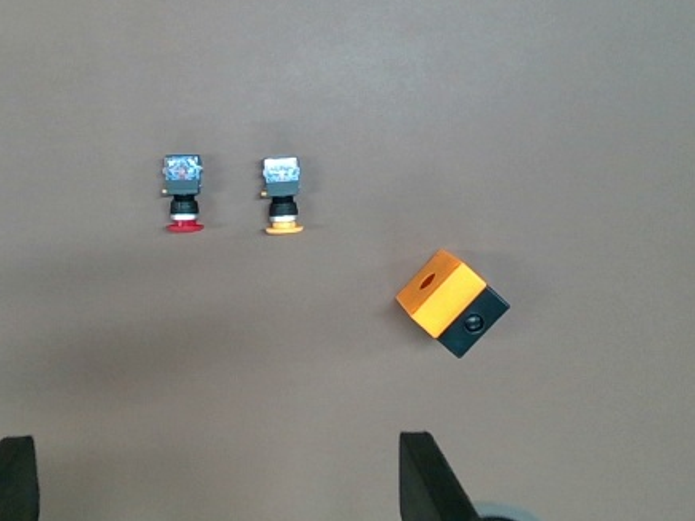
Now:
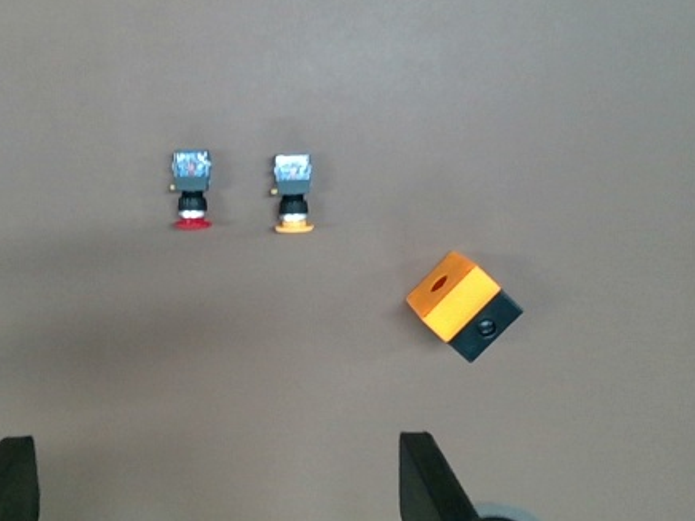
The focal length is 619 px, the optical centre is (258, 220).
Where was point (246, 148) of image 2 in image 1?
[235, 152]
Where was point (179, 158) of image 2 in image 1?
[170, 163]
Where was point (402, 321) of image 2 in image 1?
[393, 319]
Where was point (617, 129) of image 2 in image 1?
[599, 127]
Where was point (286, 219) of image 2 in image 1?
[276, 220]
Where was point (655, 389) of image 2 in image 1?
[645, 383]
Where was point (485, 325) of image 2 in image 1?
[472, 321]
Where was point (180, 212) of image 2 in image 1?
[173, 216]
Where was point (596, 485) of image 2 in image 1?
[590, 480]
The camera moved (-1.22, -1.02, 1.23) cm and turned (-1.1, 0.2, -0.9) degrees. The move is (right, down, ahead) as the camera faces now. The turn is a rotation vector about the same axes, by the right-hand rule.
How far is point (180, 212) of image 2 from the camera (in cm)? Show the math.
Match in image 1: (173, 216)
Lens distortion: small
Corrected for the turn = (173, 216) rotated by (1.1, -0.2, 0.9) degrees = (171, 203)
Parallax in x = 171 - 180 = -9 px, too small to triangulate
Estimated depth ≈ 60.9 cm
